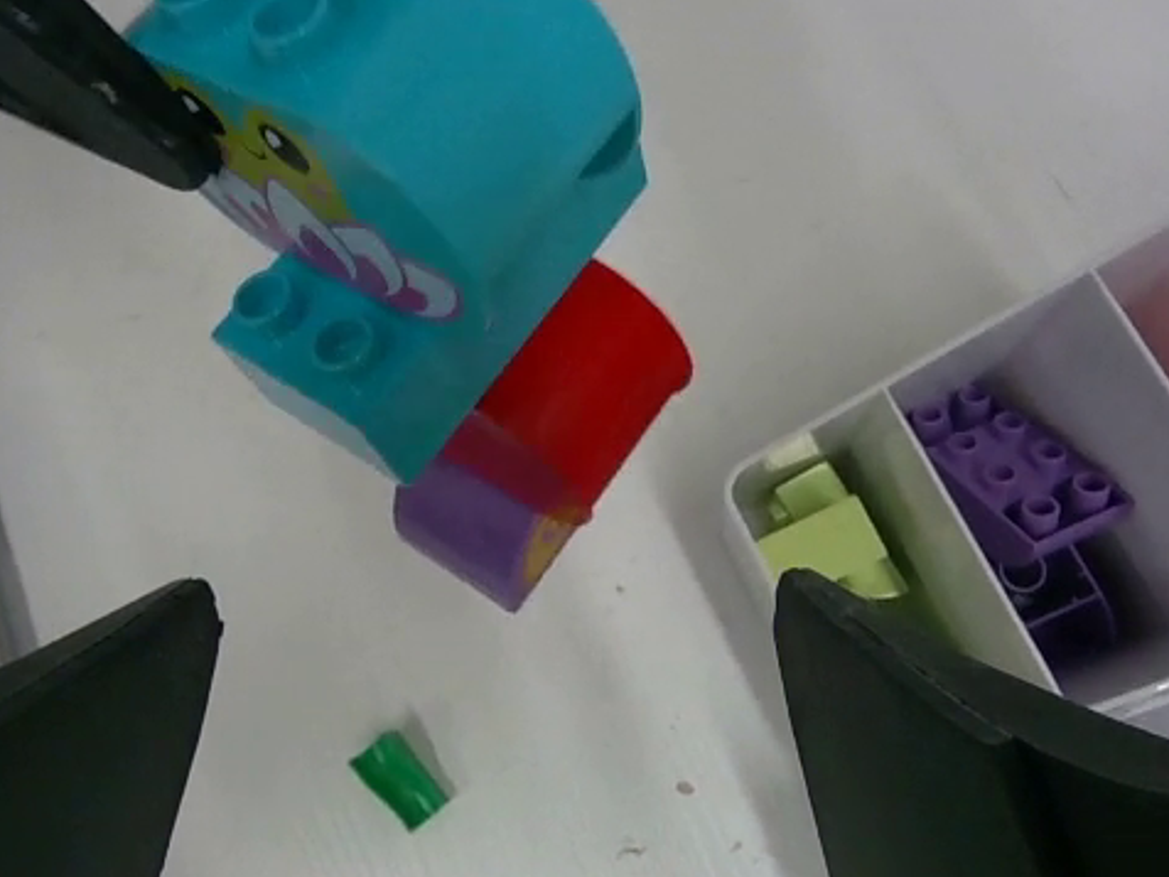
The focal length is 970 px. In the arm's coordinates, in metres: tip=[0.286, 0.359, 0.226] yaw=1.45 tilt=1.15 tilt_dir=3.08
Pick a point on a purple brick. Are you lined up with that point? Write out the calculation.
Purple brick: at (499, 544)
Where the gripper would land if lowered vertically: (520, 618)
Gap right in the picture ≈ -0.001 m
Gap up in the picture ≈ 0.011 m
Picture right, in the arm's axes = (cos(yaw), sin(yaw)) = (cos(1.45), sin(1.45)) = (0.121, 0.993)
Picture up, in the arm's axes = (-sin(yaw), cos(yaw)) = (-0.993, 0.121)
Move = gap right × picture right + gap up × picture up = -0.001 × (0.121, 0.993) + 0.011 × (-0.993, 0.121) = (-0.011, 0.000) m
Target = tip + move = (0.286, 0.359) + (-0.011, 0.000) = (0.275, 0.359) m
Length of the move = √((-0.011)² + 0.000²) = 0.011 m
Lined up (within 0.02 m)? 0.011 < 0.02, so yes
